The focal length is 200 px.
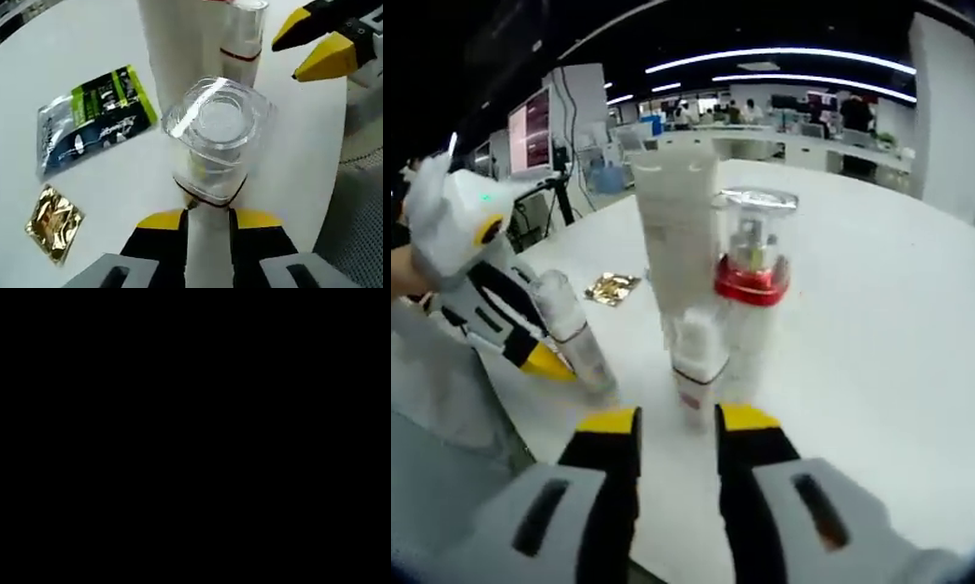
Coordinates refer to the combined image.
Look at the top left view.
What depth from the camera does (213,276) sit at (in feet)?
0.421

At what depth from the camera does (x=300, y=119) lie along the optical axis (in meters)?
0.200

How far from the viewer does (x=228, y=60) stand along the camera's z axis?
138mm

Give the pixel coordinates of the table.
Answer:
(5,110)

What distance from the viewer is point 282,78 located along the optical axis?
23.7cm

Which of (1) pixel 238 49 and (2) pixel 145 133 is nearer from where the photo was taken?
(1) pixel 238 49

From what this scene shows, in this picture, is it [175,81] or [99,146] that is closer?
[175,81]

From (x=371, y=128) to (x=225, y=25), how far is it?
0.720 feet

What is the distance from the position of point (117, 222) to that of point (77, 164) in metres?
0.078

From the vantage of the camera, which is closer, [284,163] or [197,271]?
[197,271]

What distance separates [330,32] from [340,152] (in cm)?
12.8

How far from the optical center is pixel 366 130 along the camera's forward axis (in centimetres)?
17.8

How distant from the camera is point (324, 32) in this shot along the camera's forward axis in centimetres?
12.1

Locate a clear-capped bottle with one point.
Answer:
(213, 139)

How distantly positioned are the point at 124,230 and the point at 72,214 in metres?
0.057

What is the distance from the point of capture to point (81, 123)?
0.678 ft

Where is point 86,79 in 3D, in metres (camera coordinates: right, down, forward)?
(-0.158, -0.092, 0.254)

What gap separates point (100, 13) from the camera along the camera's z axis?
1.349 feet

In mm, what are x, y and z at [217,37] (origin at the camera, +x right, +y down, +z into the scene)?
(19, -79, 132)
